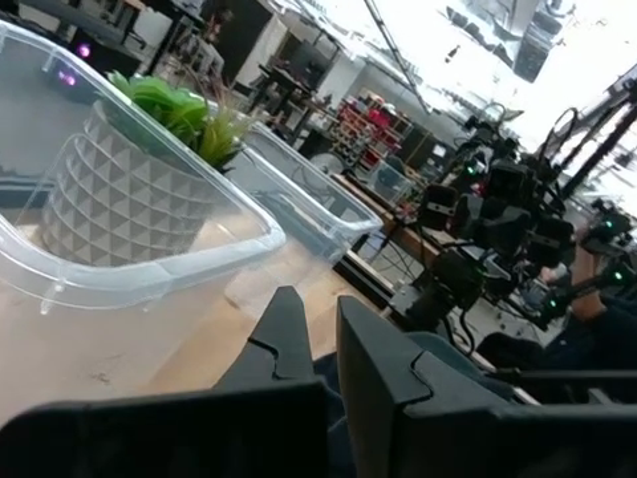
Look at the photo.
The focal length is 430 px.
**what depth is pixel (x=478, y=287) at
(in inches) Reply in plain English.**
Along the camera's viewing axis, pixel (x=478, y=287) is 26.9in out.

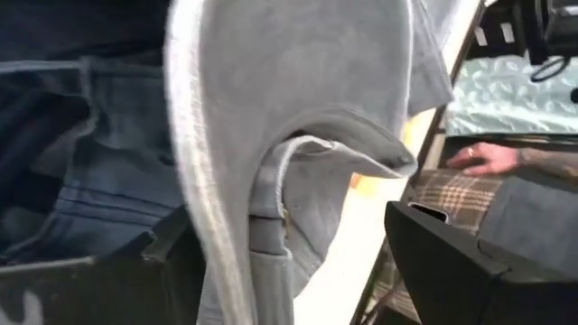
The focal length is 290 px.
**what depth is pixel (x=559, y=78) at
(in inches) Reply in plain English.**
Along the camera's viewing axis, pixel (x=559, y=78) is 71.0in out.

